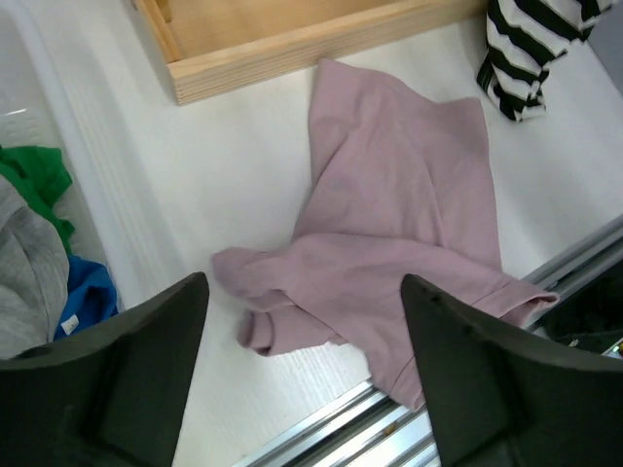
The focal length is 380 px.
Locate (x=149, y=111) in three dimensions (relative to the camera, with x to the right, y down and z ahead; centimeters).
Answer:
(-17.2, -13.2, 39.5)

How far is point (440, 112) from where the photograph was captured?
473 millimetres

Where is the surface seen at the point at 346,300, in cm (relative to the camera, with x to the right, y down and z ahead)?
(3.3, 6.2, 37.5)

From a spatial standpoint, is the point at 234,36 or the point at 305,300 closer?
the point at 305,300

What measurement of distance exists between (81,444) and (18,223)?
0.241 m

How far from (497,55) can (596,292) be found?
31.1cm

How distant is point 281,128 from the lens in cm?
42.3

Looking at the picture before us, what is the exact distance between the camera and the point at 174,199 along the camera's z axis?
1.246 feet

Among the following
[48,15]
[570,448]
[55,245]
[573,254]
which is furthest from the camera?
[573,254]

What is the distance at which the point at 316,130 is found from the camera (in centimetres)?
43.0

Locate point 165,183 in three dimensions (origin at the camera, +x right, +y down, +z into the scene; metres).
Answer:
(-0.148, -0.054, 0.382)

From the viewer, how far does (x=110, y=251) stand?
260 mm

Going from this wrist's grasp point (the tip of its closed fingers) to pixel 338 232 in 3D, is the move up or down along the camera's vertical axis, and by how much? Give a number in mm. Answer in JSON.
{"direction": "up", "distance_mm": 25}

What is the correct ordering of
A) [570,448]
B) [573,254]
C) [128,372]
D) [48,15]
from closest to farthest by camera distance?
[570,448] < [128,372] < [48,15] < [573,254]

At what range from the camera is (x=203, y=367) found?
0.350 m

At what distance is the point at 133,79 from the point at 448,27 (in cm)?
40.9

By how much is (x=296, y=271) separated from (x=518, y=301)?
0.747 ft

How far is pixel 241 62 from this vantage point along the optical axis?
0.384 m

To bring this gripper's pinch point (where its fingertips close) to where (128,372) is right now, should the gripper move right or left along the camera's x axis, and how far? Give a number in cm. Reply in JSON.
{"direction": "left", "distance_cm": 4.0}

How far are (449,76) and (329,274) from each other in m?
0.317

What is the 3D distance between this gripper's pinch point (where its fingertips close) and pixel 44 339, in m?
0.201

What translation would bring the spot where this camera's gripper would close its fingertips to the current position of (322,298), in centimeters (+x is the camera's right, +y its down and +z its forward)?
(1.1, 4.0, 22.0)

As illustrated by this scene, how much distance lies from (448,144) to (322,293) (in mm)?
247

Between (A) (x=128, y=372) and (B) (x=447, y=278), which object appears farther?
(B) (x=447, y=278)

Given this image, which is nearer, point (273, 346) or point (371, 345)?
point (273, 346)

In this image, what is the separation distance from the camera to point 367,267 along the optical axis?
0.393 m

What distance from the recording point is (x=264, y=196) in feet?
1.313
